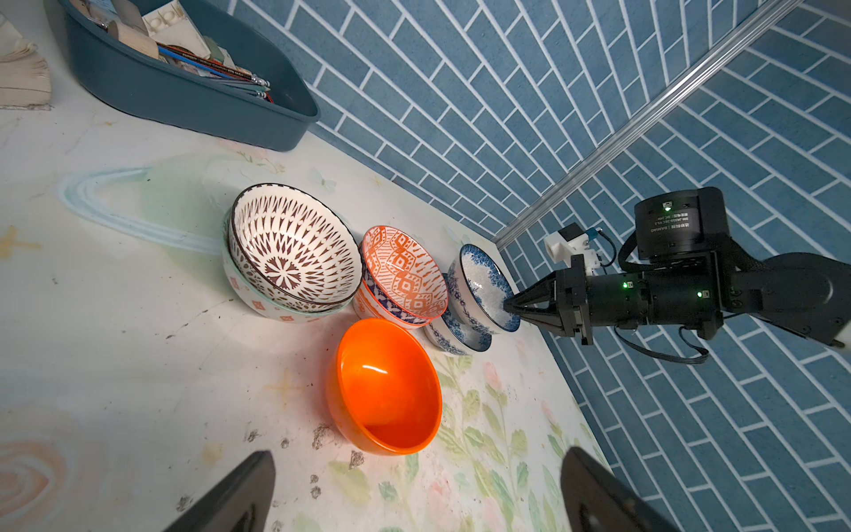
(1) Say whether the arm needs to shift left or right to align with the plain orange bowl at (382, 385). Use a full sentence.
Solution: For alignment with the plain orange bowl at (382, 385), the direction of travel is left.
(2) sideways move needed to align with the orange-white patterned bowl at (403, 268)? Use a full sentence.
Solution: The left/right gap between the gripper fingers and the orange-white patterned bowl at (403, 268) measures 0.6 inches left.
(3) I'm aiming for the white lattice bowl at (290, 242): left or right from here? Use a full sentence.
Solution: To line up with the white lattice bowl at (290, 242), the gripper must shift left.
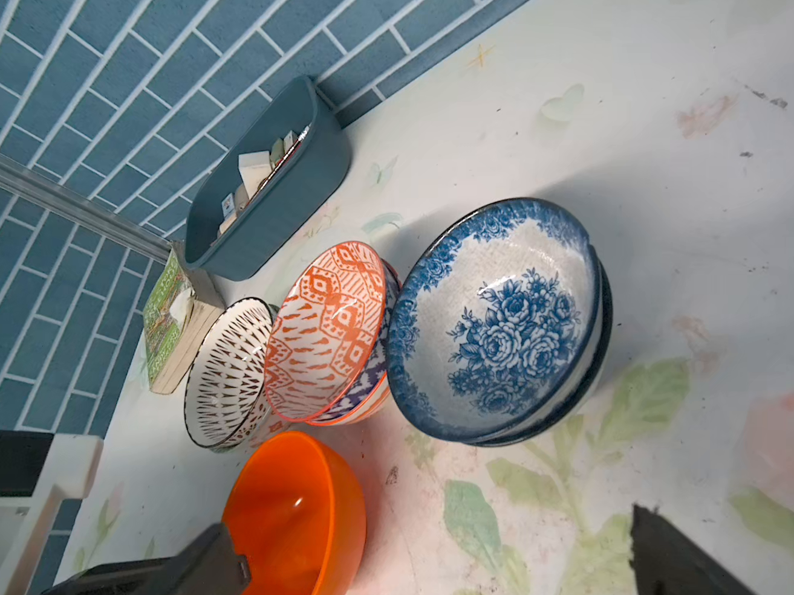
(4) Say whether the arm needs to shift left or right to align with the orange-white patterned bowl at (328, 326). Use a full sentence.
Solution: For alignment with the orange-white patterned bowl at (328, 326), the direction of travel is left.
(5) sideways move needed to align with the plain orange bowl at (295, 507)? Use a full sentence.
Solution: The left/right gap between the gripper fingers and the plain orange bowl at (295, 507) measures 3.7 inches left.
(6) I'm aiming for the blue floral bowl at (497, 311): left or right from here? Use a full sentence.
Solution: To line up with the blue floral bowl at (497, 311), the gripper must shift right.
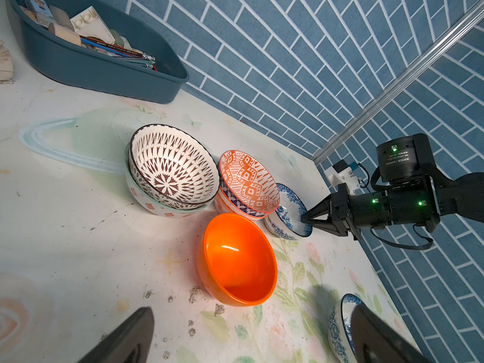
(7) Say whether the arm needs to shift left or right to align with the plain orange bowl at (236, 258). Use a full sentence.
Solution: For alignment with the plain orange bowl at (236, 258), the direction of travel is left.
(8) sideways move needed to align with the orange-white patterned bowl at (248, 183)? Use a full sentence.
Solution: The left/right gap between the gripper fingers and the orange-white patterned bowl at (248, 183) measures 0.2 inches left.
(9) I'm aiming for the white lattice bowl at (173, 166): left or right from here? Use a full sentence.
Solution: To line up with the white lattice bowl at (173, 166), the gripper must shift left.
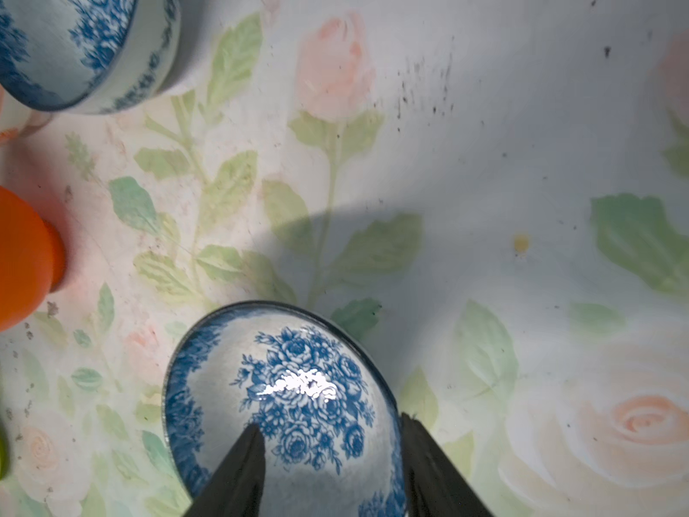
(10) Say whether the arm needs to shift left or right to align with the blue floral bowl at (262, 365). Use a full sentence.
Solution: For alignment with the blue floral bowl at (262, 365), the direction of travel is left.
